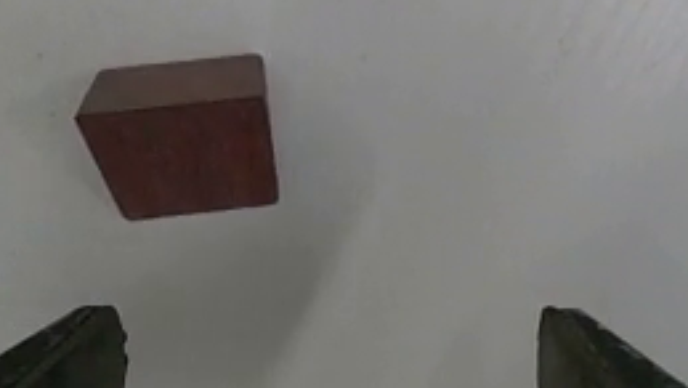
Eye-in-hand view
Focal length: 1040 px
### If the robot grabbed at the view's centre and missed the dark red-brown cube at x=179, y=136, which way should the next attempt move, left or right?
left

### If we cropped this photo down to only its left half, would the dark red-brown cube at x=179, y=136 still be in it?
yes

